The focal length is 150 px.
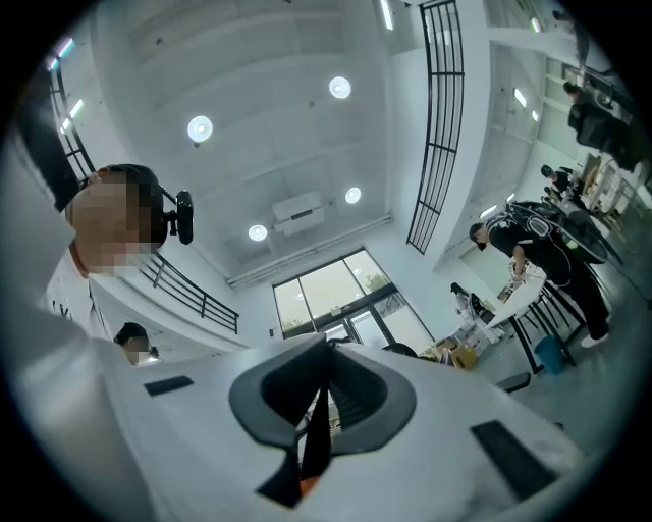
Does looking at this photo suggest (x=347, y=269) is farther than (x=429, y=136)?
Yes

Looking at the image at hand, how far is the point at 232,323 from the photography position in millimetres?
3928

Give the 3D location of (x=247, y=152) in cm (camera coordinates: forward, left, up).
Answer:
(350.5, 221.6, 293.4)

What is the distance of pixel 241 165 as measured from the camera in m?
3.687

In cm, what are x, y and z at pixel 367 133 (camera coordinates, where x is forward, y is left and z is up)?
(405.5, -129.3, 400.4)

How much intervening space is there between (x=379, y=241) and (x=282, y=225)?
11.091 ft

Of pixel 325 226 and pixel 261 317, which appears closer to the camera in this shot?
pixel 261 317

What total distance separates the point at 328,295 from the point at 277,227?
262.8cm

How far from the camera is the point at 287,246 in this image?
577.7 centimetres

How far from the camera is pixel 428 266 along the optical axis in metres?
4.234

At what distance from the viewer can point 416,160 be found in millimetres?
3179

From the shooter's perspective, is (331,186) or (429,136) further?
(331,186)

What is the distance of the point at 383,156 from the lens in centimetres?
403.2

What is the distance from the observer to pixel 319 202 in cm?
453.2

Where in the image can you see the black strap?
[317, 429]

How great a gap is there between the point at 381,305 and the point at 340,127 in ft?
17.752

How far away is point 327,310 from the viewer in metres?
4.376

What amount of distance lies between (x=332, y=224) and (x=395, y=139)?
3.701m
